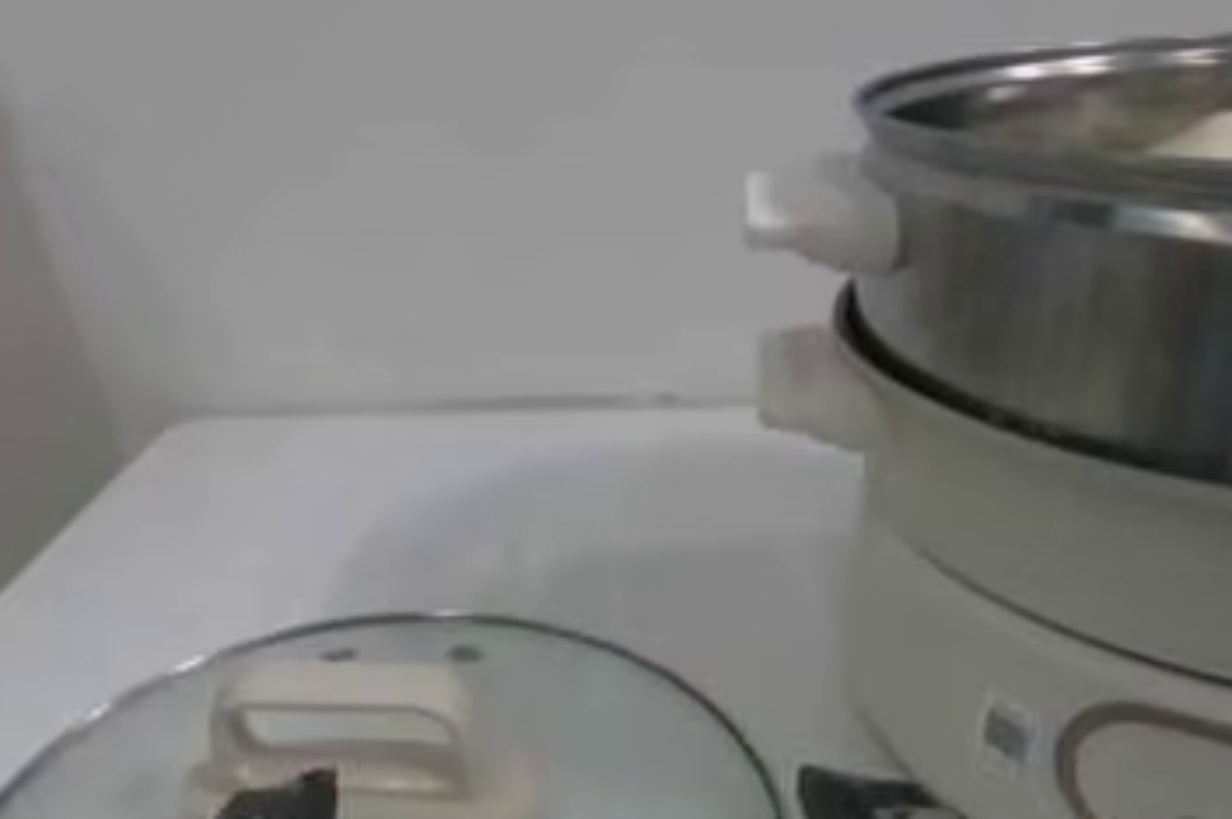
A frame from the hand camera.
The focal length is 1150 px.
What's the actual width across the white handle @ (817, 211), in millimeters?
About 44 millimeters

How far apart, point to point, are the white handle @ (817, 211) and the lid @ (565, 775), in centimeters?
About 21.1 centimeters

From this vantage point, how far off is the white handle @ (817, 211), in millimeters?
About 345 millimeters

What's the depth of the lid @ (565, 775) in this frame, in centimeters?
About 41.7 centimeters

